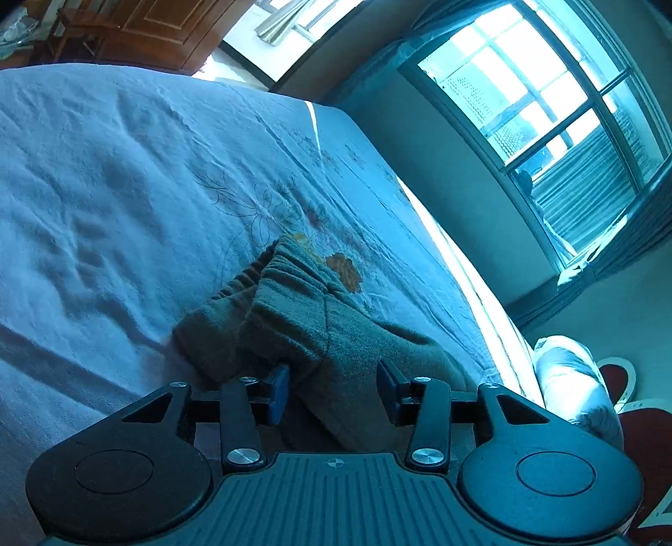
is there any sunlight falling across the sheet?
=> Yes, a bright strip of it
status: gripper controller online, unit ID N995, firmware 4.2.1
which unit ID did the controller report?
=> The controller reported unit ID N995.
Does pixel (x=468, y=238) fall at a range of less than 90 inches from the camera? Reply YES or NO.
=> YES
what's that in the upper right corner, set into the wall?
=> A window
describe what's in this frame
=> A black two-fingered gripper is over a bed with a bunched-up grey garment on a bluish sheet, with a curtained window, a pillow and some wooden furniture around it.
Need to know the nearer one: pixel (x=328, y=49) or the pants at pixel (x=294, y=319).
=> The closer one is the pants at pixel (x=294, y=319).
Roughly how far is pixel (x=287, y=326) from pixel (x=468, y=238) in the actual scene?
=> It comes to 68.4 inches.
